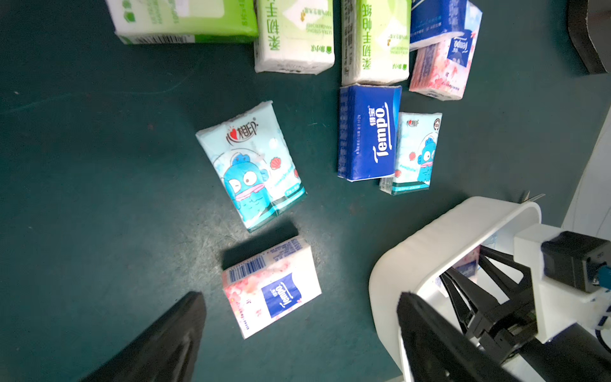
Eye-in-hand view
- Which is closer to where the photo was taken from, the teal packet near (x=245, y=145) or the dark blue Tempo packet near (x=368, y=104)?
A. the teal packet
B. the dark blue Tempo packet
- A
